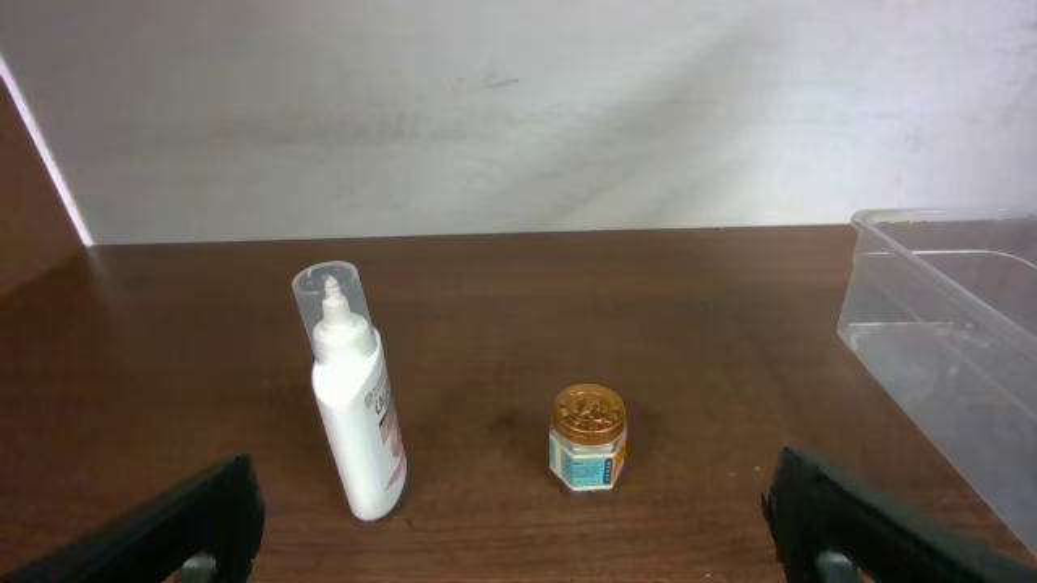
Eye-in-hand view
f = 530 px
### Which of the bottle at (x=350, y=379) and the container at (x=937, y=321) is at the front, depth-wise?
the bottle

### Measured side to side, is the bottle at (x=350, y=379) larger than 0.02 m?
yes

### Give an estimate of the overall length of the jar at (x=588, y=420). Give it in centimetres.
5.9 cm

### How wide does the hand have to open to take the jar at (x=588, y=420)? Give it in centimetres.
4.1 cm

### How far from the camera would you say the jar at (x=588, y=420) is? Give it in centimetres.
28.3 cm

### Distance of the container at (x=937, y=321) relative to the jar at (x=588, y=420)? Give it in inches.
8.6 in

